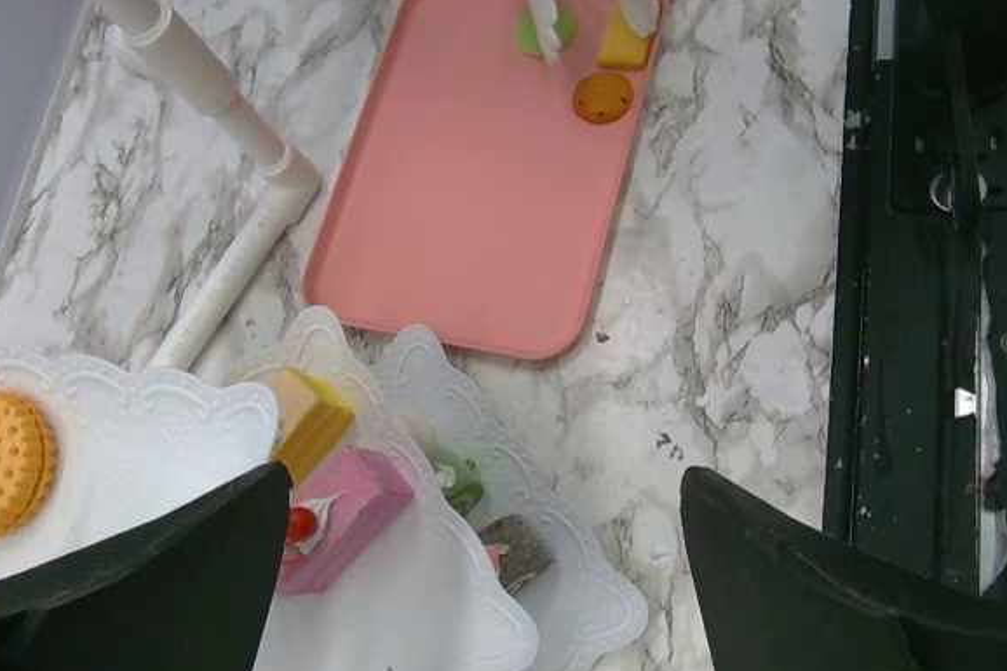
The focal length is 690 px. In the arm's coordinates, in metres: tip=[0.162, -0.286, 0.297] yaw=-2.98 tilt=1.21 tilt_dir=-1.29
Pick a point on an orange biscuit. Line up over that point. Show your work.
Orange biscuit: pixel (4, 440)
Going straight down, the gripper lands at: (634, 569)
Error right in the image ≈ -0.162 m
Error up in the image ≈ 0.023 m
Image right, in the arm's axes = (cos(yaw), sin(yaw)) = (cos(-2.98), sin(-2.98)) = (-0.987, -0.161)
Image up, in the arm's axes = (-sin(yaw), cos(yaw)) = (0.161, -0.987)
Move = error right × image right + error up × image up = -0.162 × (-0.987, -0.161) + 0.023 × (0.161, -0.987) = (0.164, 0.003) m
Goal = tip + move = (0.162, -0.286) + (0.164, 0.003) = (0.326, -0.283) m
Distance to move = √(0.164² + 0.003²) = 0.164 m
Already lined up (within 0.02 m)? 0.164 ≥ 0.02, so no
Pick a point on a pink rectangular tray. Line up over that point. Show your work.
Pink rectangular tray: pixel (476, 196)
Going straight down, the gripper lands at: (634, 569)
Error right in the image ≈ -0.099 m
Error up in the image ≈ 0.267 m
Image right, in the arm's axes = (cos(yaw), sin(yaw)) = (cos(-2.98), sin(-2.98)) = (-0.987, -0.161)
Image up, in the arm's axes = (-sin(yaw), cos(yaw)) = (0.161, -0.987)
Move = error right × image right + error up × image up = -0.099 × (-0.987, -0.161) + 0.267 × (0.161, -0.987) = (0.141, -0.248) m
Goal = tip + move = (0.162, -0.286) + (0.141, -0.248) = (0.303, -0.534) m
Distance to move = √(0.141² + (-0.248)²) = 0.285 m
Already lined up (within 0.02 m)? 0.285 ≥ 0.02, so no
